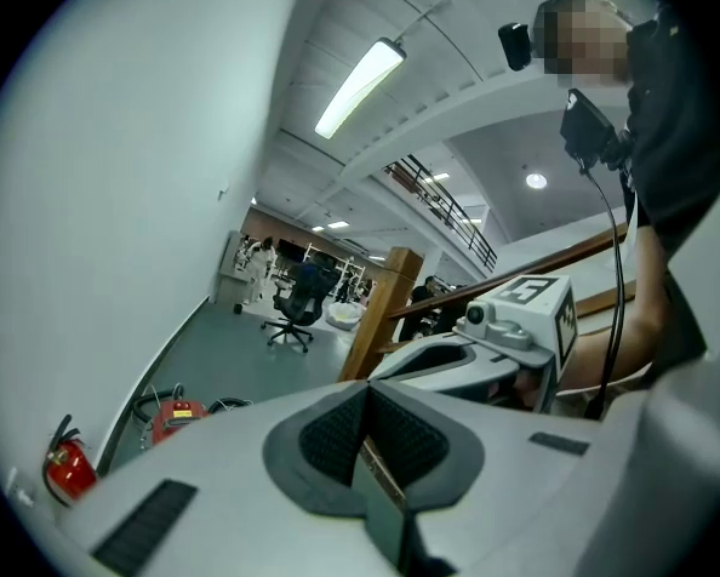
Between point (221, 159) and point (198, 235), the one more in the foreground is point (221, 159).
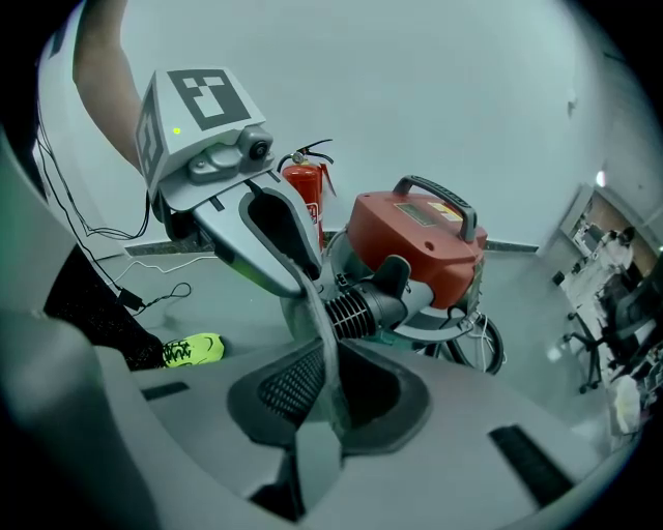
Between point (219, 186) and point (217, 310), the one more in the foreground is point (219, 186).
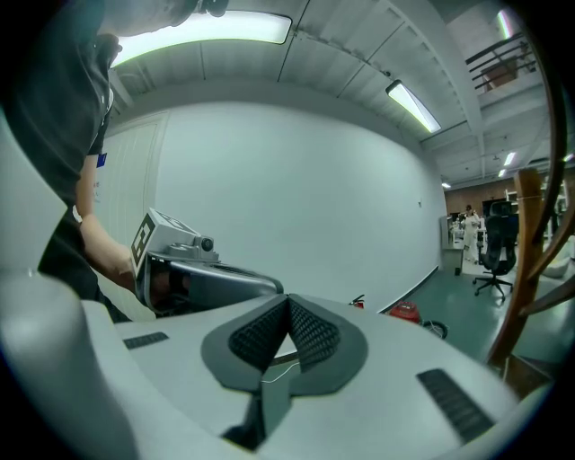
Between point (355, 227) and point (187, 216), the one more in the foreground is point (187, 216).
